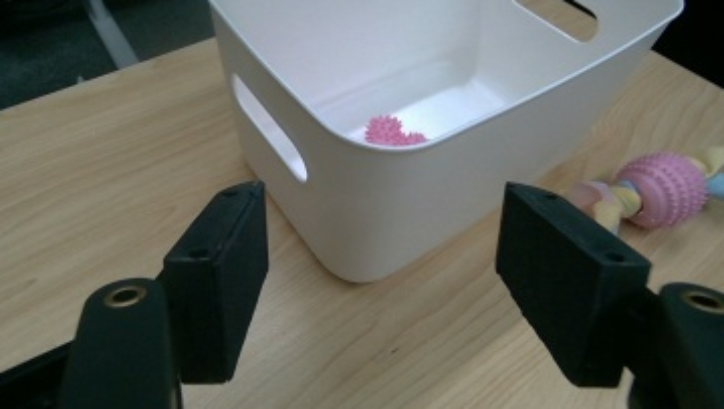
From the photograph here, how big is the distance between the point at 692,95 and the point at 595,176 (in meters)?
0.185

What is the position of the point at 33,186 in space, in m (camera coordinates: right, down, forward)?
(-0.246, -0.013, 0.314)

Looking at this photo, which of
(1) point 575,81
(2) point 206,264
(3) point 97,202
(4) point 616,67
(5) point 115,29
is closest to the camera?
(2) point 206,264

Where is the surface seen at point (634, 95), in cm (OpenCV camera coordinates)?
(27.4, -11.0, 44.9)

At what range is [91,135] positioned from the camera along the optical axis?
0.347 m

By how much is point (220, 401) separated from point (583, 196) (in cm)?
27.0

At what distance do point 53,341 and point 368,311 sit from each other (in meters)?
0.192

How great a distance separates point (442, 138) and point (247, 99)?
139 mm

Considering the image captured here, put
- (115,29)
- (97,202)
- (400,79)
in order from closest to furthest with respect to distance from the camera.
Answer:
(97,202) → (400,79) → (115,29)

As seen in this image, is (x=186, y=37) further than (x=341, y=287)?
Yes

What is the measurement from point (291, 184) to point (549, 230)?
0.190m

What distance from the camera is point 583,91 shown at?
0.245 meters

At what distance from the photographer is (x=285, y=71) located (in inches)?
13.01

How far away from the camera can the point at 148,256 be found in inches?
11.53

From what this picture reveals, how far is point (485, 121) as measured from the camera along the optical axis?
192 mm

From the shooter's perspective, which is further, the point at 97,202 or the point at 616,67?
the point at 97,202

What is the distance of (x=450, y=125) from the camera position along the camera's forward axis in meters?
0.391

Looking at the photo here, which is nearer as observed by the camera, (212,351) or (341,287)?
(212,351)

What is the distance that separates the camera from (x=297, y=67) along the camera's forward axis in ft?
1.105

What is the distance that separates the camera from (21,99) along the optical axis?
123.3 cm

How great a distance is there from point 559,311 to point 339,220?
0.512 feet

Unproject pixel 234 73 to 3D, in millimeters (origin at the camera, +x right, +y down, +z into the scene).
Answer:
(-73, -75, 244)

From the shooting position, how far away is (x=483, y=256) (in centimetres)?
32.3
